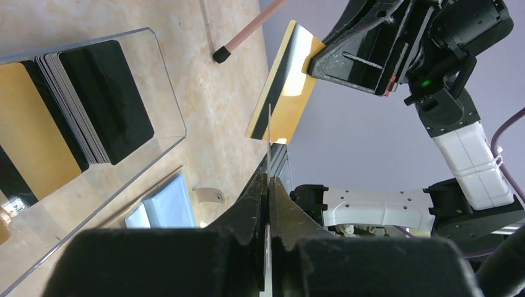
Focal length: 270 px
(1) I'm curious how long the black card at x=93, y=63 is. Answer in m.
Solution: 0.085m
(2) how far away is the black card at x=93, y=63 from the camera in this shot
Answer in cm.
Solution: 19.2cm
